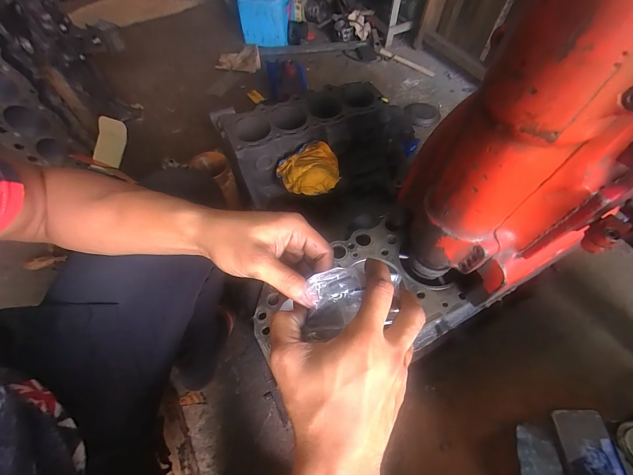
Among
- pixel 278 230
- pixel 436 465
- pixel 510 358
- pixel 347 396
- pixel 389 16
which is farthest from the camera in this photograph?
pixel 389 16

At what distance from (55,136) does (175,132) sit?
376mm

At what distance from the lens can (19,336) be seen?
33.9 centimetres

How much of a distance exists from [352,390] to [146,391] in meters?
0.32

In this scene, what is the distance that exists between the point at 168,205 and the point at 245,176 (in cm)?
49.7

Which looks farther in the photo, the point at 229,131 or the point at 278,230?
the point at 229,131

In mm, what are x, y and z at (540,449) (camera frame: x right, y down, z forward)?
(325, 308, 409)

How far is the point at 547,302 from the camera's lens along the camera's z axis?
0.70 metres

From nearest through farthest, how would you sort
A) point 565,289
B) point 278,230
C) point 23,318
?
1. point 278,230
2. point 23,318
3. point 565,289

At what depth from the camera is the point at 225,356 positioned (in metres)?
0.66

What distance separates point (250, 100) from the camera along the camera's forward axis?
3.847 ft

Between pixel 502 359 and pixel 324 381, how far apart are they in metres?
0.63

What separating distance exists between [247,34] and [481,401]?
171.6cm

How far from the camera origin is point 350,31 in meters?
1.24

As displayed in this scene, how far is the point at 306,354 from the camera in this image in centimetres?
20.3

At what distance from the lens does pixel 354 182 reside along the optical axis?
83.7 cm

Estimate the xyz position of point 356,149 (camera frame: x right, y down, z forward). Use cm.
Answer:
(10.4, -23.2, 73.8)

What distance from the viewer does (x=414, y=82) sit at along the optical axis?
1.16 m

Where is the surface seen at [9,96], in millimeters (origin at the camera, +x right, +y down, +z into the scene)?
(-806, -372, 740)

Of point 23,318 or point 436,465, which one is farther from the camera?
point 436,465

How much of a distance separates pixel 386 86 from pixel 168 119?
0.90 metres

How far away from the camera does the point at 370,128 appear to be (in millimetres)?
733
